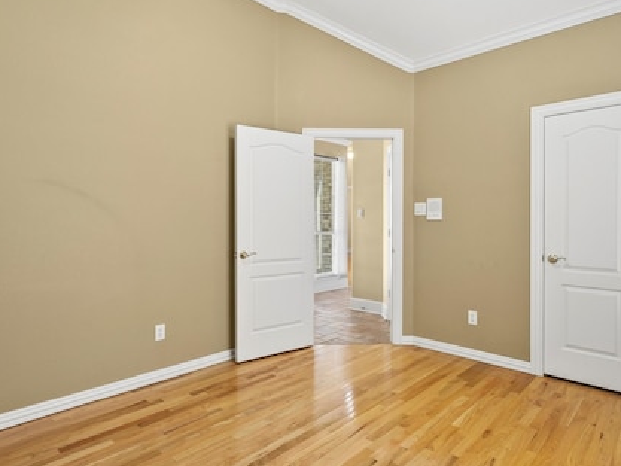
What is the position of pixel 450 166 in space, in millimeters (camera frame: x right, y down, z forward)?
(1351, -650, 3979)

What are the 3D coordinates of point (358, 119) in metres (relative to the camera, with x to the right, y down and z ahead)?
(0.47, -1.12, 4.09)

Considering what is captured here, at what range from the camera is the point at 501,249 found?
3677 millimetres

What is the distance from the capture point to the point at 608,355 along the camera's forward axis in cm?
311

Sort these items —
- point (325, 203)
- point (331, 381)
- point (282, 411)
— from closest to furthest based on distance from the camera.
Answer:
1. point (282, 411)
2. point (331, 381)
3. point (325, 203)

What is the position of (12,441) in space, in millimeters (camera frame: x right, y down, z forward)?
(-1654, 1155, 2407)

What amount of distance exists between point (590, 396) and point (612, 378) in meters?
0.24

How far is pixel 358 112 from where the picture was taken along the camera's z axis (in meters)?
4.09

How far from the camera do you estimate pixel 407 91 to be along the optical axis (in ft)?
13.8

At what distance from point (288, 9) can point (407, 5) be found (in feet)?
3.70

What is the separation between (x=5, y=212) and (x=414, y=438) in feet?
8.90

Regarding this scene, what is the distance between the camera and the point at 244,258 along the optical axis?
3597mm

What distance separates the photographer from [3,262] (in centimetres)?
247

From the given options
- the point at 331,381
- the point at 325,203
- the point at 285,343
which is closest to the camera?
the point at 331,381

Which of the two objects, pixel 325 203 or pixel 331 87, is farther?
pixel 325 203

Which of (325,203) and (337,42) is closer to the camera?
(337,42)

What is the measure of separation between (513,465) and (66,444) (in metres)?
2.41

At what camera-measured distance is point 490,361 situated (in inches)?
147

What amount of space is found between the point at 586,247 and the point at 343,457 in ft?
7.91

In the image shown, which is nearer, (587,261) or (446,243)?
(587,261)

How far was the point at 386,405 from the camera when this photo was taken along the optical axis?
2869 millimetres

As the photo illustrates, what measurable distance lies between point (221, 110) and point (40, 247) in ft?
5.61

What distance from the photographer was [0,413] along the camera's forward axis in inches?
98.9
